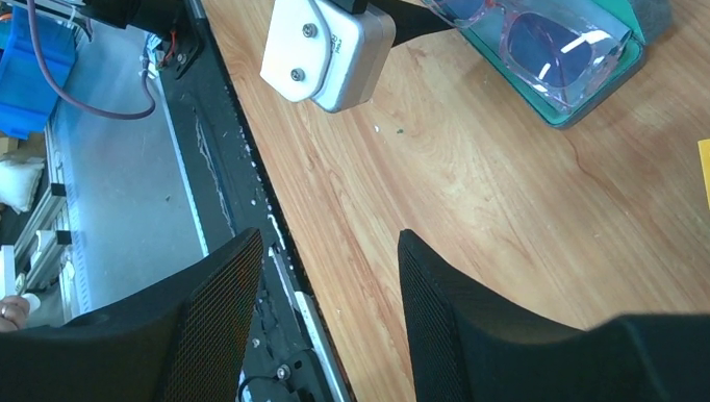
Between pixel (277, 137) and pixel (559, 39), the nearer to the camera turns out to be pixel (559, 39).
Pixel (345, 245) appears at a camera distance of 40.2 cm.
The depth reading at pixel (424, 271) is 10.7 cm.
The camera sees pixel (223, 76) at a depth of 55.0 cm.
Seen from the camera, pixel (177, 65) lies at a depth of 61.8 cm.
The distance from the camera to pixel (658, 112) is 26.0 cm.
